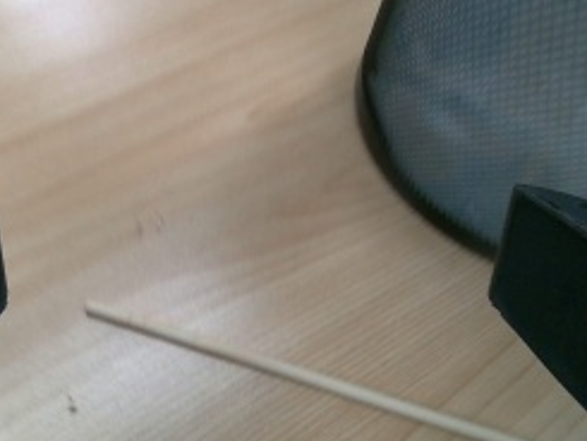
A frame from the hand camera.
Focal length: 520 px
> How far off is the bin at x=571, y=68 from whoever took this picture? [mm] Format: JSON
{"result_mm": 171}
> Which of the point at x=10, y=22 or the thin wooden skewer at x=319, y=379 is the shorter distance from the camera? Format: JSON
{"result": "thin wooden skewer at x=319, y=379"}
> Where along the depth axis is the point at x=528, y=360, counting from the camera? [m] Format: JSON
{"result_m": 0.240}
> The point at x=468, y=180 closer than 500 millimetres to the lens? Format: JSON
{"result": true}
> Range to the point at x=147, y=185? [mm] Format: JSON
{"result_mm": 243}
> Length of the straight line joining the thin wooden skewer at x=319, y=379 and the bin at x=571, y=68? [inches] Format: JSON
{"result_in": 5.5}
